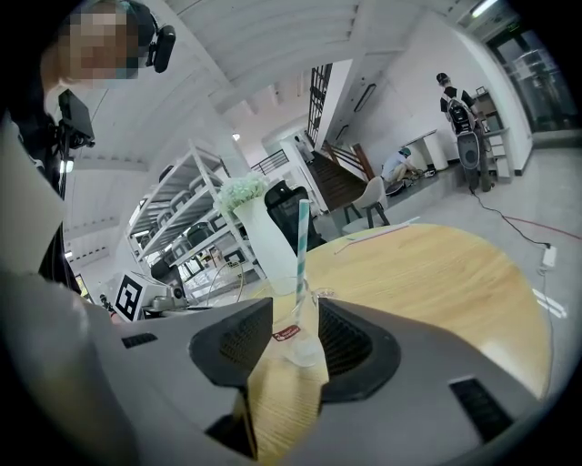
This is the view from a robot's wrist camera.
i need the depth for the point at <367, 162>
The camera is 3.074 metres from the point at <367, 162>.

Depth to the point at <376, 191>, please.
It's roughly 1.119 metres from the lens.

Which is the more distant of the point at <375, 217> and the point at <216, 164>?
The point at <216, 164> lies farther out.

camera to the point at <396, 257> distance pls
About 0.246 metres from the camera.

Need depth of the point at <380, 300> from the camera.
The camera is 0.177 metres from the point at <380, 300>.

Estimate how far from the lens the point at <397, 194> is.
Roughly 1.942 metres from the viewpoint.

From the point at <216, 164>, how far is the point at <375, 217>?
roughly 1.971 metres

